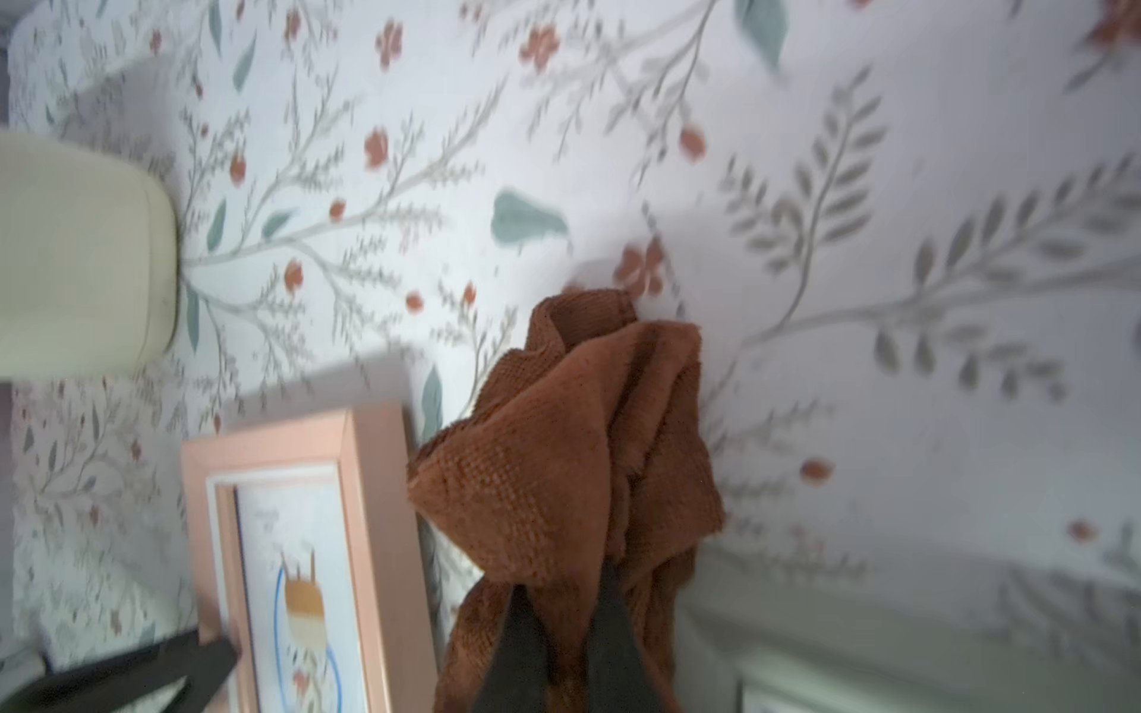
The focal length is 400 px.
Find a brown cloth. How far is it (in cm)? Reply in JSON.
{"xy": [572, 476], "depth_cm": 7.7}
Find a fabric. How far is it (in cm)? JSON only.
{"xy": [410, 161], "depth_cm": 16.4}
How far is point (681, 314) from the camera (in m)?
0.119
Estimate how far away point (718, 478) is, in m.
0.115
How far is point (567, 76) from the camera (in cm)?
13.3
